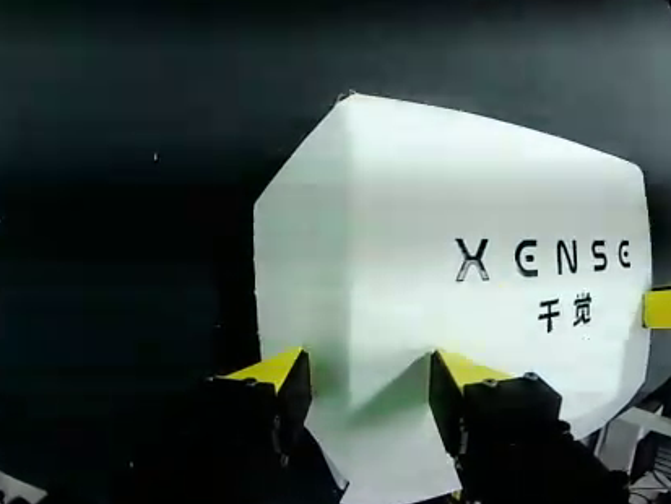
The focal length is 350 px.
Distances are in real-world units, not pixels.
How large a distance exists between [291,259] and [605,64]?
0.306 m

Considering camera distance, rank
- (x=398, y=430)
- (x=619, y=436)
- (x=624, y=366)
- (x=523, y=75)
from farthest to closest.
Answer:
(x=619, y=436) > (x=523, y=75) > (x=624, y=366) > (x=398, y=430)

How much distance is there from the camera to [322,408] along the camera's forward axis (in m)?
0.114

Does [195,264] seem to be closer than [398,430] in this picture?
No

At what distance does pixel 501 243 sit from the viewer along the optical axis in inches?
4.59

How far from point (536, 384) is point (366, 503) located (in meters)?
0.084

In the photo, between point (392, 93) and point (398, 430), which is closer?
point (398, 430)

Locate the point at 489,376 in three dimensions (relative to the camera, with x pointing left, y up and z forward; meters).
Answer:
(-0.042, -0.036, 0.085)

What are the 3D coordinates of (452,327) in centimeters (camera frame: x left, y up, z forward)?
(-3.9, -2.6, 10.9)

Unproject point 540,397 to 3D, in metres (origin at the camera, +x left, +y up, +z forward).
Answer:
(-0.050, -0.038, 0.069)

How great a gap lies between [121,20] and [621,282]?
0.956ft

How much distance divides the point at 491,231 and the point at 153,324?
14.0 centimetres

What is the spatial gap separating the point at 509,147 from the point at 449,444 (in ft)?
0.367

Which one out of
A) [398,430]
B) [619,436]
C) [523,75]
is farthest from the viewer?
[619,436]

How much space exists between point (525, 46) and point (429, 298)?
19.0 cm

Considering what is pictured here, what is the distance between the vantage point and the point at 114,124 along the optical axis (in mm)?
125

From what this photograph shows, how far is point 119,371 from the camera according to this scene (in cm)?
12.6

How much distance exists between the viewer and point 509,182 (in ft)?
0.392

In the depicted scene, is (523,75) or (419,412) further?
(523,75)

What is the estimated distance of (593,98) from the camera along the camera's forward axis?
18.8 cm

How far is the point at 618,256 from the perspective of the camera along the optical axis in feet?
0.420

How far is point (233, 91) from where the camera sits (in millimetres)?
137

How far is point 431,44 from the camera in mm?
157
